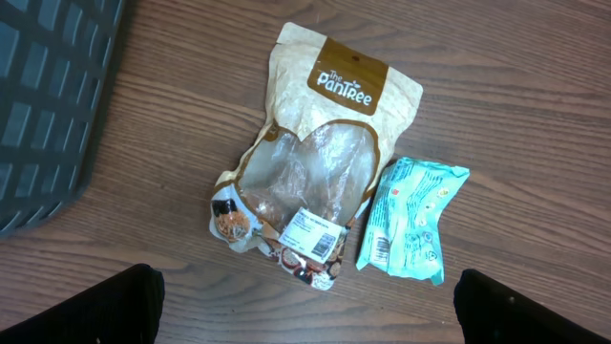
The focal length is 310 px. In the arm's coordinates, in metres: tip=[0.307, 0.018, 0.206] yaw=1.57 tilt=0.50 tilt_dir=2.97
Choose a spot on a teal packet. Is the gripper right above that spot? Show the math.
Teal packet: pixel (410, 220)
Where the gripper would land: (286, 217)
Gap right in the image ≈ 0.118 m
Gap up in the image ≈ -0.002 m
Image right, in the arm's axes = (cos(yaw), sin(yaw)) = (cos(1.57), sin(1.57)) = (0.001, 1.000)
Image up, in the arm's axes = (-sin(yaw), cos(yaw)) = (-1.000, 0.001)
Move = gap right × image right + gap up × image up = 0.118 × (0.001, 1.000) + (-0.002) × (-1.000, 0.001) = (0.002, 0.118) m
Target = tip + move = (0.307, 0.018) + (0.002, 0.118) = (0.309, 0.136) m
Distance to move = √(0.002² + 0.118²) = 0.118 m
Lined up (within 0.02 m)? 0.118 ≥ 0.02, so no
